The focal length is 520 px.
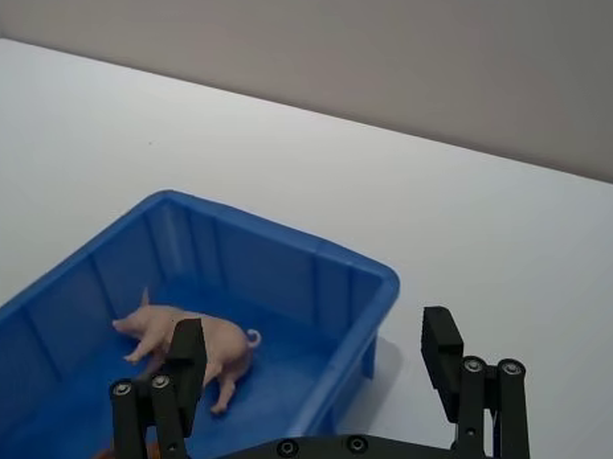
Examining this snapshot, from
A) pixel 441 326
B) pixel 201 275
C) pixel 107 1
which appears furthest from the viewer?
pixel 107 1

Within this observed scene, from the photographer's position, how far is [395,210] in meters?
0.451

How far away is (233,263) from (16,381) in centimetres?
14.2

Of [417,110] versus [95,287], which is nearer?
[95,287]

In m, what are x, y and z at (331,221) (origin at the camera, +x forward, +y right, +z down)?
(0.444, 0.021, -0.007)

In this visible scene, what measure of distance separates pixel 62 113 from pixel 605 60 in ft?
1.856

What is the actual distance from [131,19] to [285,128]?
0.275 meters

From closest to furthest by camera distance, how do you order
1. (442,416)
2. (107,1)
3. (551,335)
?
(442,416), (551,335), (107,1)

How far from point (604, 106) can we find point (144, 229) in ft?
1.285

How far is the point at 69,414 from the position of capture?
30.2 centimetres

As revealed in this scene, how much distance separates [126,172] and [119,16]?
274mm

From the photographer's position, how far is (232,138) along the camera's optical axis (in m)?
0.551

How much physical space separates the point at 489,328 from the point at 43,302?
276 millimetres

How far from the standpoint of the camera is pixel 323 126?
560 millimetres

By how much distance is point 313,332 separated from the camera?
0.349 meters

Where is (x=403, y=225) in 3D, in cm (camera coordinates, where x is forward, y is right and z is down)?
(43.7, 8.0, -0.4)

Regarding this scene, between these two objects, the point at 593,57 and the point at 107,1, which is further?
the point at 107,1

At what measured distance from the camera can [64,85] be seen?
0.660 metres

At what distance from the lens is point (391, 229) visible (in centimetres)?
43.3

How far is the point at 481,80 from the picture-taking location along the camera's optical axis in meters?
0.482

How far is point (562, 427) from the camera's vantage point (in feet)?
0.980

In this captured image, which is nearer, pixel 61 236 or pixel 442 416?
pixel 442 416

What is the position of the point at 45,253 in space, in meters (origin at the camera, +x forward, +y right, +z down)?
(0.427, -0.215, 0.020)
